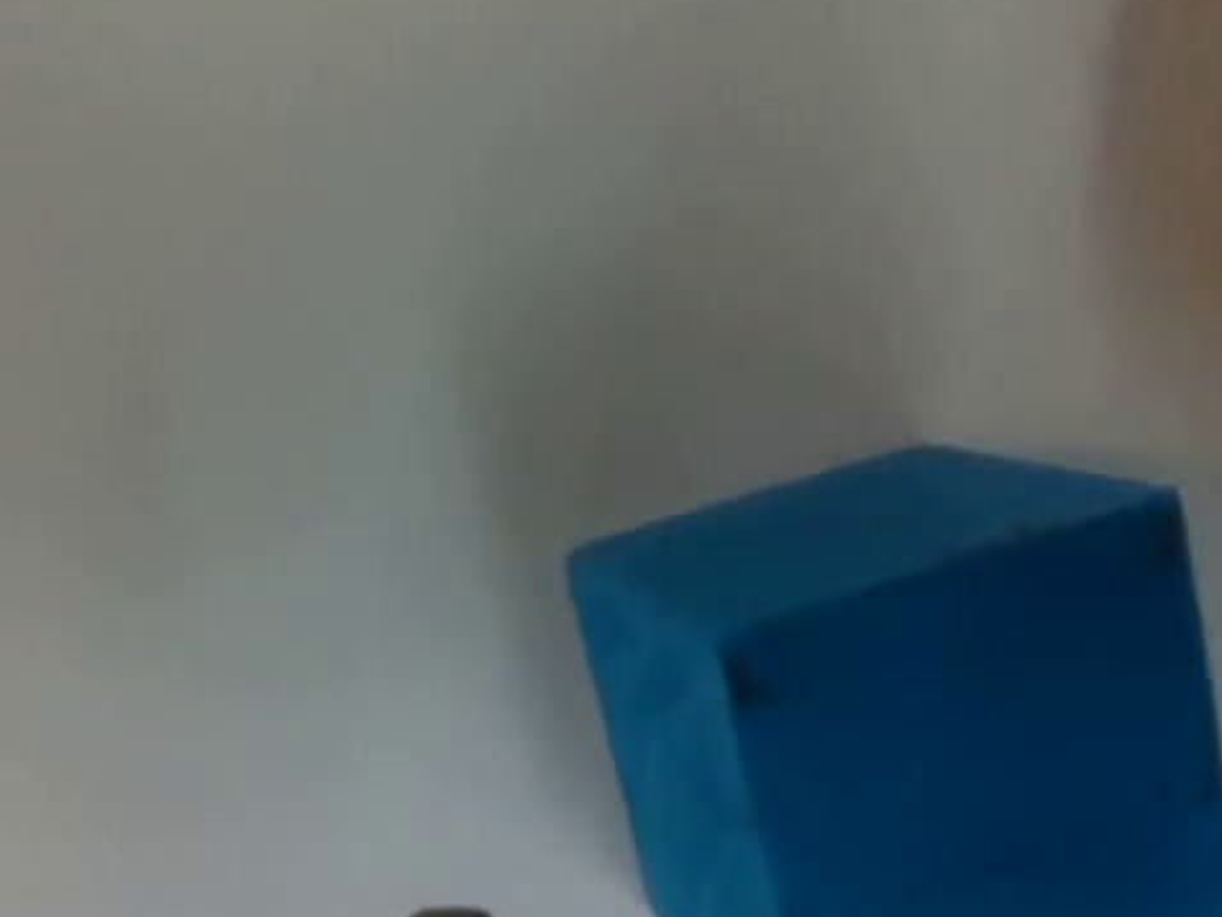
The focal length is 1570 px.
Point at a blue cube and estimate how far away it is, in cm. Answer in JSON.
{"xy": [905, 682], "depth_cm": 14.8}
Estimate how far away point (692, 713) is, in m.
0.15
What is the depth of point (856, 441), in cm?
19.7
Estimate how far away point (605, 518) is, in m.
0.19
